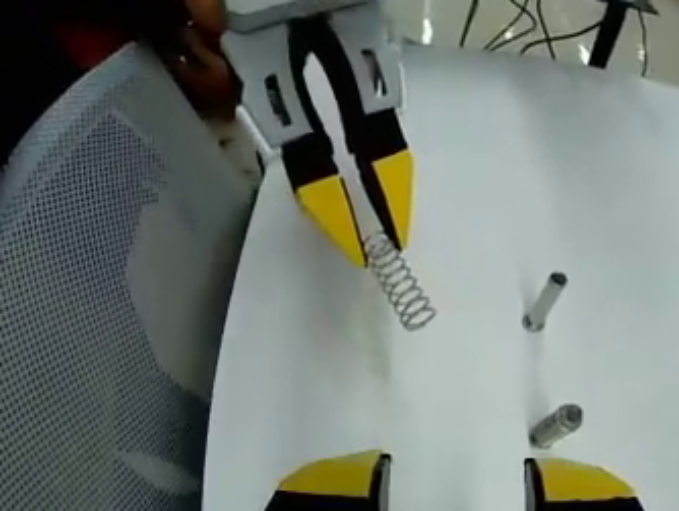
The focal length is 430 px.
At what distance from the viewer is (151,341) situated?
287 mm

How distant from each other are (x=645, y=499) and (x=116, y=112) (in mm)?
441

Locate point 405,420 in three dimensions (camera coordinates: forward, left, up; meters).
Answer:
(0.254, -0.038, -0.103)

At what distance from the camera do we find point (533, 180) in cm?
36.6

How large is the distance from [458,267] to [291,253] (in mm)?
130

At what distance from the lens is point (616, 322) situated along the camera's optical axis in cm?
27.3

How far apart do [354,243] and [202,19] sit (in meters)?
0.151

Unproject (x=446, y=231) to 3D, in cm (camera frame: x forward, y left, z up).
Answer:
(33.9, -8.5, 2.0)

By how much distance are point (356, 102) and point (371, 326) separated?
15.5cm

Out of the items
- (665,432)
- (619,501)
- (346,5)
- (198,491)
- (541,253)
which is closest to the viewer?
(619,501)

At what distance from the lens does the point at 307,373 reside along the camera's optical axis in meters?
0.280

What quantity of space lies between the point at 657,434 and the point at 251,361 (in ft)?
0.950

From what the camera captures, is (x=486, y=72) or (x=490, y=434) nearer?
(x=490, y=434)

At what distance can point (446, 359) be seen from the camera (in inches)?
10.83

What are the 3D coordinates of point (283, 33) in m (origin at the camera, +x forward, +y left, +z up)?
(0.187, 0.032, 0.105)

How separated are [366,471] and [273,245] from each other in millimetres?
262

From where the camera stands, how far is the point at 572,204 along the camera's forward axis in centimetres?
34.5

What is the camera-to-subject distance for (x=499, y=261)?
317mm

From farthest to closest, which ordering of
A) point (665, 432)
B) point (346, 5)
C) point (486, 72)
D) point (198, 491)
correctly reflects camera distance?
point (486, 72) > point (198, 491) > point (665, 432) > point (346, 5)

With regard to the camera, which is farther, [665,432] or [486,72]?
[486,72]

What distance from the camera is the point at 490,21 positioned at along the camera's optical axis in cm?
224.5

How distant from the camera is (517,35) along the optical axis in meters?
2.063

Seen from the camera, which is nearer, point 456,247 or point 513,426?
point 513,426
